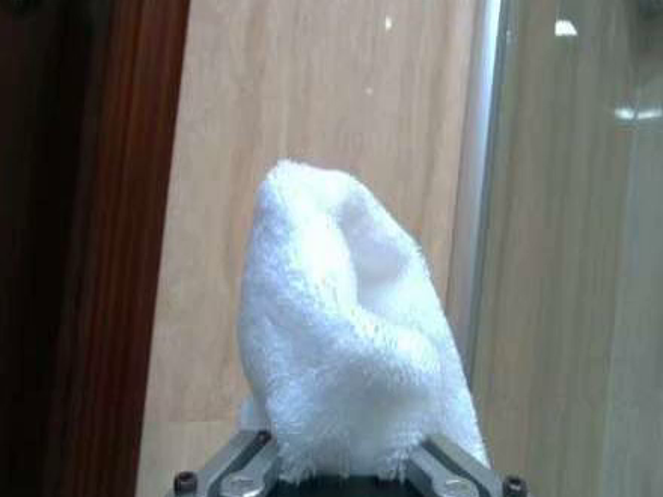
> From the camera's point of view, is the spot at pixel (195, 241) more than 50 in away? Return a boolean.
false
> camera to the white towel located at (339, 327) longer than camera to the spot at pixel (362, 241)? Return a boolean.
false
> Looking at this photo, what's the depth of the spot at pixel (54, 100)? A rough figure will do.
0.47 m
